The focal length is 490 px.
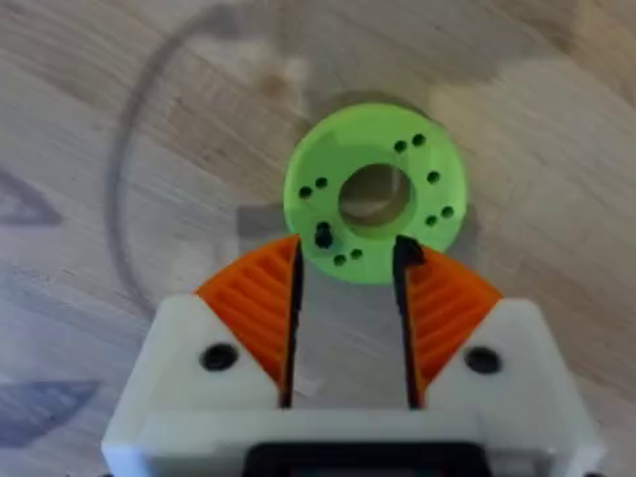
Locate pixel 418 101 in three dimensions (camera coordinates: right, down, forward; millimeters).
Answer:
(48, -66, 228)

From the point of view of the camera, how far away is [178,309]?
0.539ft

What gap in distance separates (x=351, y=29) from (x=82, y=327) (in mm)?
205

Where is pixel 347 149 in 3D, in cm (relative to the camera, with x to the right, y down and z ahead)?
(1.3, -4.0, 21.5)

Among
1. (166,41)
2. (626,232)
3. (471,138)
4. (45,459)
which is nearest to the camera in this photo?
(166,41)

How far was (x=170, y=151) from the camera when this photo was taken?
0.763ft

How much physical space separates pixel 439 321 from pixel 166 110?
0.154 metres

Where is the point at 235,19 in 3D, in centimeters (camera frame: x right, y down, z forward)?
(-3.6, -9.6, 21.3)

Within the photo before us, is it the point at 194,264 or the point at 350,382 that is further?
the point at 350,382

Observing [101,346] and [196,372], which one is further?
[101,346]

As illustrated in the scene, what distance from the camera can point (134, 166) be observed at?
234 millimetres

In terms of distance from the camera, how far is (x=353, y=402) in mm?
291

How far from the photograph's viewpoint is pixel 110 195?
23.9 cm

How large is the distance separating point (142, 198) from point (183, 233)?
26 mm

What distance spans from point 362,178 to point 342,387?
0.128 metres

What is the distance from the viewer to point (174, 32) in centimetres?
21.4

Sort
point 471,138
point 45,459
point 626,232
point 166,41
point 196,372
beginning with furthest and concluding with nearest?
point 45,459 → point 626,232 → point 471,138 → point 166,41 → point 196,372

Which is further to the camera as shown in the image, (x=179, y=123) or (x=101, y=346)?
(x=101, y=346)

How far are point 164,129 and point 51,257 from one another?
0.294ft

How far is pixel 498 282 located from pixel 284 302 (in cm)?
14.9

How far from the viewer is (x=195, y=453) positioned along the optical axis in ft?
0.385

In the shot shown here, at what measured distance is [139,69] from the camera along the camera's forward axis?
219mm

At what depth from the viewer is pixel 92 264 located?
252 mm
